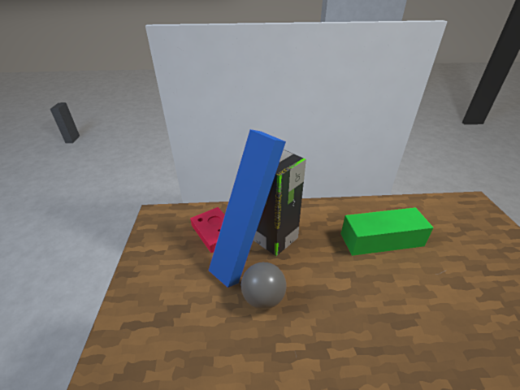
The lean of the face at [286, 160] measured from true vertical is 90 deg.
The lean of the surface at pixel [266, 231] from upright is 0 deg.
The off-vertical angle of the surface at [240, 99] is 0 deg.
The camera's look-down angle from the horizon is 38 deg.
